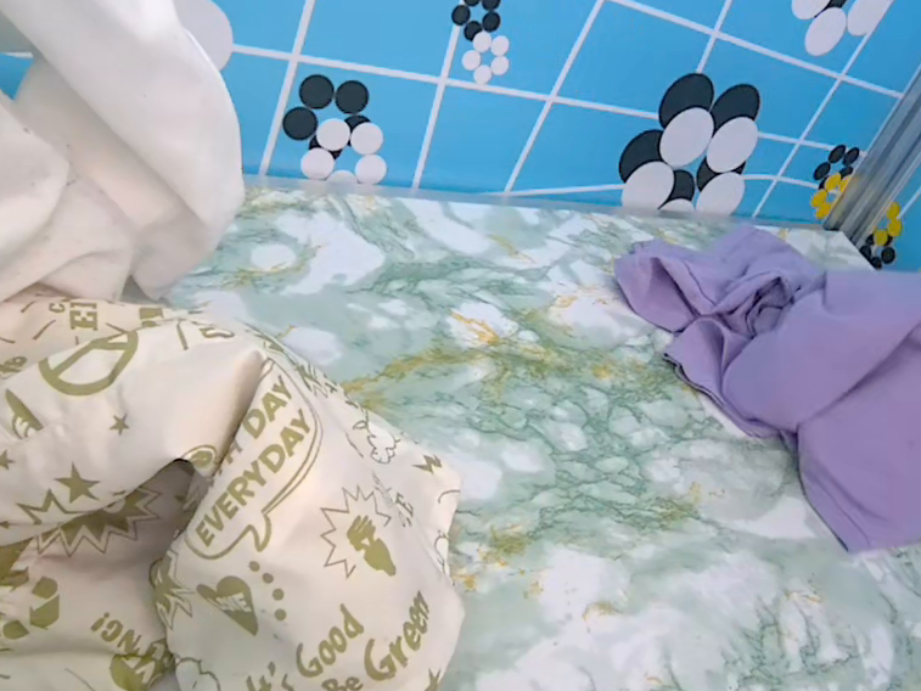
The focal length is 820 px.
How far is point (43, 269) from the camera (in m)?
0.334
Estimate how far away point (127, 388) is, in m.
0.279
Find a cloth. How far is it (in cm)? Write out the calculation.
Location: (860, 377)
Opposite edges: (749, 434), (918, 274)
Size in pixels = sqrt((918 - 749)^2 + (434 - 274)^2) = 233 px
Actual size: about 16.6 cm
Distance from the camera = focal length * actual size / size in pixels = 820 * 16.6 / 233 = 58.4 cm
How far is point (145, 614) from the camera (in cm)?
33.8
